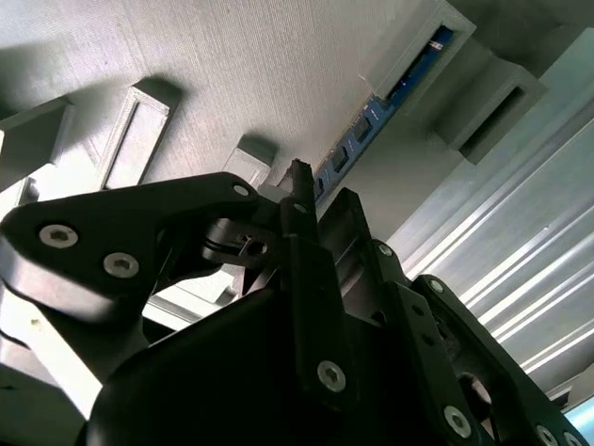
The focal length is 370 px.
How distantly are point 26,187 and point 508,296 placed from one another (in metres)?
0.276

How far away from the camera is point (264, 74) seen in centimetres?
15.1

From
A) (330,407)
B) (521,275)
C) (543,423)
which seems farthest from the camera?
(521,275)

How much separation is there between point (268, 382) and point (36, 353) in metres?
0.046

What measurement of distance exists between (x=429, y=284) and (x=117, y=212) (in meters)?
0.096

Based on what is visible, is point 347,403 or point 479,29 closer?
point 347,403

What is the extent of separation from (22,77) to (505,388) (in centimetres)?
20.7

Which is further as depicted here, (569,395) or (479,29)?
(569,395)

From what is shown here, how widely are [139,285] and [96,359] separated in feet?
0.047

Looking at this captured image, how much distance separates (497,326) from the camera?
234mm

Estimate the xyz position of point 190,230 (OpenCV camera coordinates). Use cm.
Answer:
(-2.8, 0.2, 9.8)

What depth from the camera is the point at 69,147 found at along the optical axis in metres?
0.171

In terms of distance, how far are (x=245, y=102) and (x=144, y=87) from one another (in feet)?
0.132

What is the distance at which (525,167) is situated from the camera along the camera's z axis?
0.177 metres

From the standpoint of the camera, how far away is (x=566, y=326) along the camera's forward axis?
0.232 meters

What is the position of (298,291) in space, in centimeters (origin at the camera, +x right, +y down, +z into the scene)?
(0.0, 1.5, 8.4)

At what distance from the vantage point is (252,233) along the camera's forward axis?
0.109 metres

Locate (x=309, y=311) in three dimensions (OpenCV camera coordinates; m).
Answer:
(0.003, 0.019, 0.079)

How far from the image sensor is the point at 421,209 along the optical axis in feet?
0.620

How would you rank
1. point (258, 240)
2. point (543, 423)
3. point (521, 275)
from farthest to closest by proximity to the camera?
1. point (521, 275)
2. point (258, 240)
3. point (543, 423)

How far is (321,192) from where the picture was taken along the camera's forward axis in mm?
158

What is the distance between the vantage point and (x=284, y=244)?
0.328 feet

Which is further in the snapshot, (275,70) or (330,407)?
(275,70)
